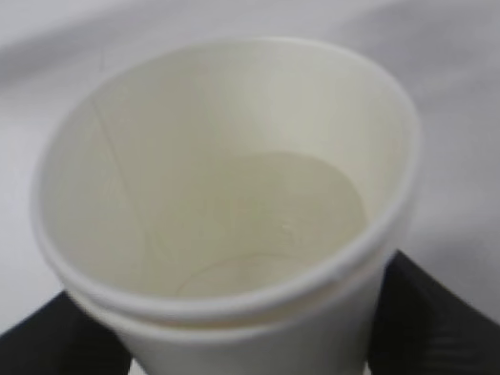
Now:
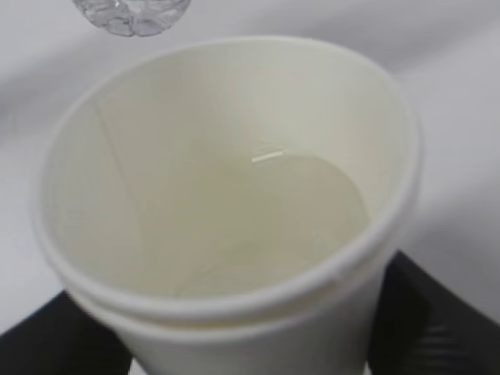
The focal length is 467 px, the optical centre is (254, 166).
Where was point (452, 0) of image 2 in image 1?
out of view
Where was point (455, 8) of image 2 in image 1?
out of view
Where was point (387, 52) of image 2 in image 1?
out of view
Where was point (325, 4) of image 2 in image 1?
out of view
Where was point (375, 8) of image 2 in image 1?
out of view
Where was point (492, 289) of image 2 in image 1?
out of view
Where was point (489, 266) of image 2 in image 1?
out of view
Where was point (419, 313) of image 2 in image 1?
on the gripper
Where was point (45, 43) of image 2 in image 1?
out of view
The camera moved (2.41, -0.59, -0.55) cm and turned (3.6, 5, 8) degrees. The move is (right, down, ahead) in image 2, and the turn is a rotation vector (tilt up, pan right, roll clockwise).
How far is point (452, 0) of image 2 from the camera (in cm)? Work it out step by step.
Same point in image 1: out of view, so can't triangulate
Estimated depth ≈ 31.2 cm
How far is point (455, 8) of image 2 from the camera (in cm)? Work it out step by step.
Same point in image 1: out of view, so can't triangulate
Estimated depth ≈ 30.6 cm
